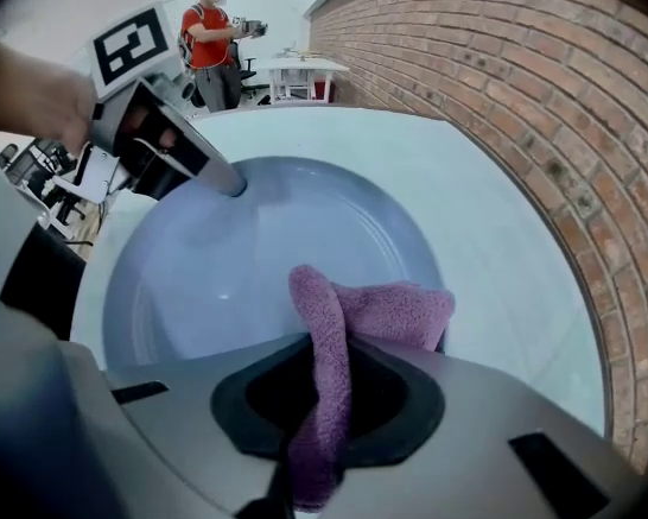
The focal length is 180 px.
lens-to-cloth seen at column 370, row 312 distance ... 10 centimetres
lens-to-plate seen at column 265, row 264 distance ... 14 centimetres
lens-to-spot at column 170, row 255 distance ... 13 centimetres
